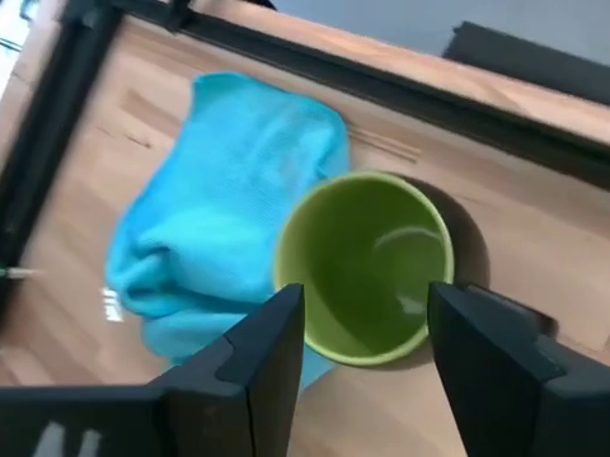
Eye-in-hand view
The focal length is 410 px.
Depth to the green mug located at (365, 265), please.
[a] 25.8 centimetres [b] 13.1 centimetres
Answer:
a
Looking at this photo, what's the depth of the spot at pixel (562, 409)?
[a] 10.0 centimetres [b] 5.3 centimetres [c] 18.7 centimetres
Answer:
b
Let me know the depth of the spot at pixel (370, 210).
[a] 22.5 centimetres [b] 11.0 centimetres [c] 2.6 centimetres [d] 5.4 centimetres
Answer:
a
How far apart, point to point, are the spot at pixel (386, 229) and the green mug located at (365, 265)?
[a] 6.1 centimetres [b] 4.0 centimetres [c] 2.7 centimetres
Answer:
c
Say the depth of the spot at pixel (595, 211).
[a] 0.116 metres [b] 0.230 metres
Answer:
b
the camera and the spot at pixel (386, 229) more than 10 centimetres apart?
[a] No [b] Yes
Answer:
b
